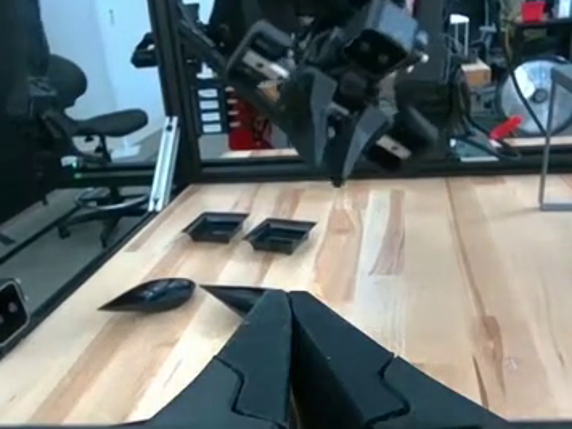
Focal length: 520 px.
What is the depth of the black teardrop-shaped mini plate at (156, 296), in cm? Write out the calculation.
Physical size ≈ 8.1 cm
Edge pixels: (104, 304), (193, 289)
Size in the image = sqrt((193 - 104)^2 + (304 - 289)^2) = 90 px
Depth = focal length * physical size / size in the image = 520 * 8.1 / 90 = 46.8 cm
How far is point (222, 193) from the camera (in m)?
0.771
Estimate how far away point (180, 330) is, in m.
0.437
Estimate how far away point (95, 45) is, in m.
3.507
